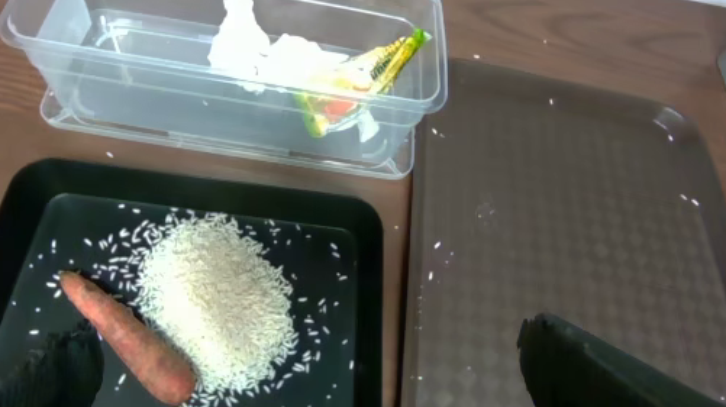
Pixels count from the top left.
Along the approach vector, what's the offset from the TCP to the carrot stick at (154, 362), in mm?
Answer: 145mm
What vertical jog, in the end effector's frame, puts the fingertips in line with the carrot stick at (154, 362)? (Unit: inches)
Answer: Down by 6.6in
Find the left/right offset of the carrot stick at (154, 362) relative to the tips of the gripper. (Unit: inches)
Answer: Left by 3.8in
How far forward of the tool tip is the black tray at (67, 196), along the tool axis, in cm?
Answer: 25.5cm
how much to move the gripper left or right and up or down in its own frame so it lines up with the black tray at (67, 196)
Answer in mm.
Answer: Left by 191mm / down by 107mm
